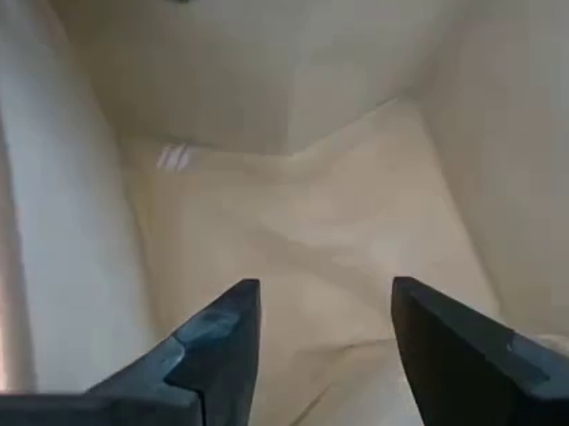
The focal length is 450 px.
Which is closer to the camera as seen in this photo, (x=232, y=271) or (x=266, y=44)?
(x=266, y=44)

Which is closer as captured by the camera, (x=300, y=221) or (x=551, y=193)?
(x=551, y=193)

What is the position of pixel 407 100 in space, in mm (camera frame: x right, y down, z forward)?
(101, -91, 361)

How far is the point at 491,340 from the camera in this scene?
0.228 ft

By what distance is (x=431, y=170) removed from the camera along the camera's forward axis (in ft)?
1.141

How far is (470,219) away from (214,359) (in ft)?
1.003

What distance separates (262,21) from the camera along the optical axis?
0.221 m

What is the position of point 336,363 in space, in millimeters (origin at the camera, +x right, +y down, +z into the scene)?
(36, 103, 298)

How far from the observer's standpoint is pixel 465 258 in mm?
329

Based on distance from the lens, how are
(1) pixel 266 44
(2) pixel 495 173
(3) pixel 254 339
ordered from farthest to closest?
(2) pixel 495 173 > (1) pixel 266 44 > (3) pixel 254 339

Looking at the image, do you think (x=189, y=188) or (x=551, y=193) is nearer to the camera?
(x=551, y=193)

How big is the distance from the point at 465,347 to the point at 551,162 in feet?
0.751

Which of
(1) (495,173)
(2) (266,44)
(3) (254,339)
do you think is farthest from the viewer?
(1) (495,173)

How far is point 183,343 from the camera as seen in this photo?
6.8 centimetres

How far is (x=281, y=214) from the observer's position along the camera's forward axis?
325 mm

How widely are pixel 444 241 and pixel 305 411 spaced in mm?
160

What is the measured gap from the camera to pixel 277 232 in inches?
12.57

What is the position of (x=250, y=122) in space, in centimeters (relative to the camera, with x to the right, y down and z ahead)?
(-2.3, -6.1, 30.1)

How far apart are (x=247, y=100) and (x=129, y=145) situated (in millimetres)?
98

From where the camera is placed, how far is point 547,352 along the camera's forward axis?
65 millimetres

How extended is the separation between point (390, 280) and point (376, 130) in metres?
0.121

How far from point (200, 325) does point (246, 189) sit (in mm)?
259

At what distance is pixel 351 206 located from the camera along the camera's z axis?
0.332 metres
